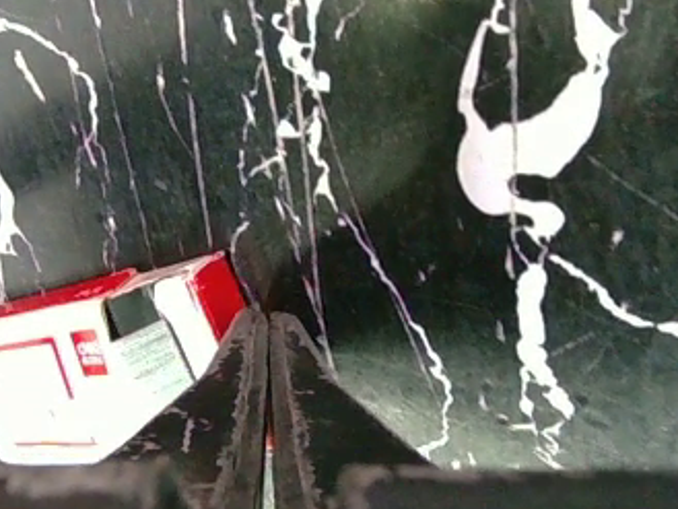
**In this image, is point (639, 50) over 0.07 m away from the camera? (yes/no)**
Yes.

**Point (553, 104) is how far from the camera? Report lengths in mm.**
About 113 mm from the camera.

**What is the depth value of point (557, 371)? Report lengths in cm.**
The camera is 12.9 cm from point (557, 371).

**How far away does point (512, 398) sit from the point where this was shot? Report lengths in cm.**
About 13.5 cm from the camera.

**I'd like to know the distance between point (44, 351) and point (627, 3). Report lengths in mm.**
Estimated: 127 mm.

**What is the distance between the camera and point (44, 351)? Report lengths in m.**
0.166 m from the camera.

